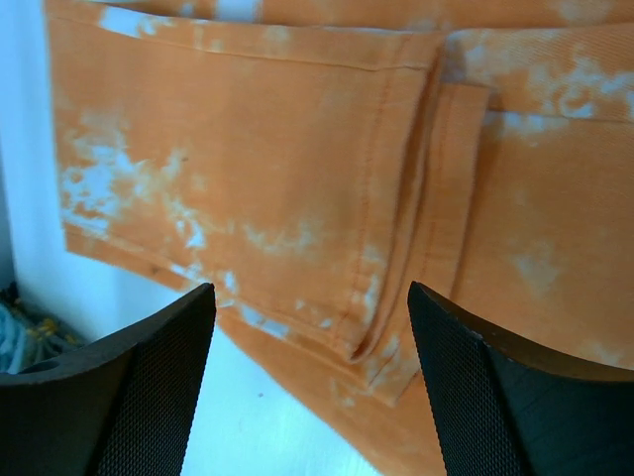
Camera-to-pixel 610,46 range?
Answer:
around 0.13 m
dist the folded hem at 415,218 to pixel 194,385?
Answer:
around 0.11 m
What is the depth value of the folded hem at 415,218?
Answer:
around 0.17 m
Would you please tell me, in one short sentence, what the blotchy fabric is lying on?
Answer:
The blotchy fabric is lying on a pale, smooth surface.
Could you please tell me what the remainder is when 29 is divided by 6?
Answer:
The remainder is 5.
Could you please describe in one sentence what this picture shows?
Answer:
The picture shows a piece of orange cloth with pale, tie-dye-like patches, folded on a light surface, with two black gripper fingers reaching in from the bottom of the view.
Depth reading at pixel 194,385?
Answer:
around 0.12 m
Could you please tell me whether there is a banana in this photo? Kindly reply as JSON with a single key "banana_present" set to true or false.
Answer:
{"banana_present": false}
